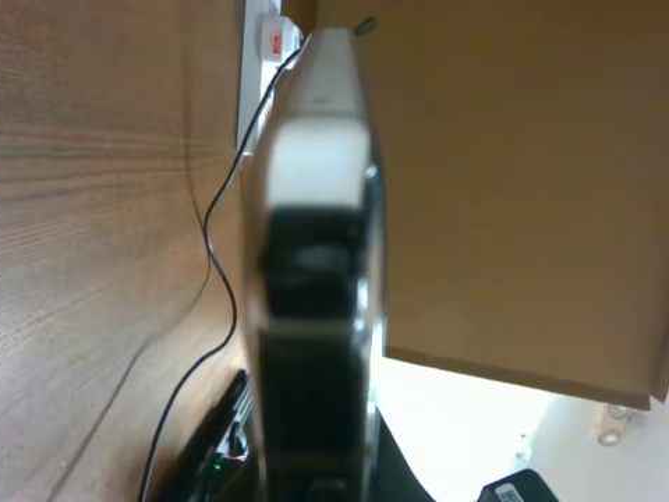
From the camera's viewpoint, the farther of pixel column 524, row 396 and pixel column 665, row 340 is pixel column 524, row 396.
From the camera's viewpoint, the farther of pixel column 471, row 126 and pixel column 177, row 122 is pixel column 471, row 126.
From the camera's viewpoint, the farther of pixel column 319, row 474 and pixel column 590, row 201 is pixel column 590, row 201.
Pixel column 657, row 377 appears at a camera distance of 0.851 m.
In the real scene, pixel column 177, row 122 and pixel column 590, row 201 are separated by 0.695 m, point to point.
